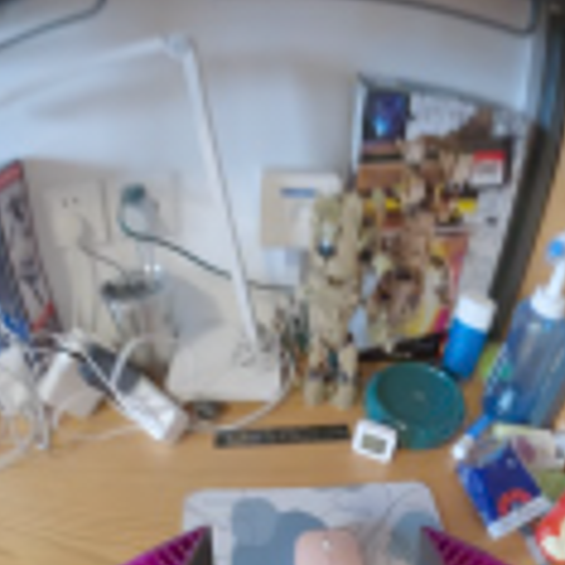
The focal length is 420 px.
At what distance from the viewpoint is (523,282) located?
1.763 feet

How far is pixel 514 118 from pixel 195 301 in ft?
1.552

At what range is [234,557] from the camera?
1.086ft

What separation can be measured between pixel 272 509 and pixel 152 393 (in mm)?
192

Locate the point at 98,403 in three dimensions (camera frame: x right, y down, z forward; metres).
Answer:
(-0.246, 0.148, 0.507)

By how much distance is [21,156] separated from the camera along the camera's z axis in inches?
18.35

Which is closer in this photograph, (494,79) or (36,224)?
(494,79)

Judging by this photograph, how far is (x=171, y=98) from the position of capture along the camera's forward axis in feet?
1.496

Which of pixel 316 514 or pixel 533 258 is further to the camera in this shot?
pixel 533 258

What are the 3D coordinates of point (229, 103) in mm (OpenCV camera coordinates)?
(-63, -213, 462)

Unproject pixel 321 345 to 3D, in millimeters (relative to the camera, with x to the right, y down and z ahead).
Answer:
(45, 72, 486)

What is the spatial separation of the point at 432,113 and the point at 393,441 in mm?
350

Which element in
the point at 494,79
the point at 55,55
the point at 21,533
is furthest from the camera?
the point at 494,79

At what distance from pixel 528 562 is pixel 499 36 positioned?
0.612 m

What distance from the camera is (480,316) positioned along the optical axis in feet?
1.526

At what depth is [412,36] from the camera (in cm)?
42.1

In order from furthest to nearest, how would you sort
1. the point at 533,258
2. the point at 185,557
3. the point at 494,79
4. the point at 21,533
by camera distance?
the point at 533,258
the point at 494,79
the point at 21,533
the point at 185,557

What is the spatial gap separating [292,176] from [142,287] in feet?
0.732

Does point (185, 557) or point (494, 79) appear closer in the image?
point (185, 557)

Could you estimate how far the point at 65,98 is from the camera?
1.440 ft

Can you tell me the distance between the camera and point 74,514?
36.3 centimetres

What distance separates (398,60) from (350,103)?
82 mm

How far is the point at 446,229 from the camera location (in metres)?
0.468
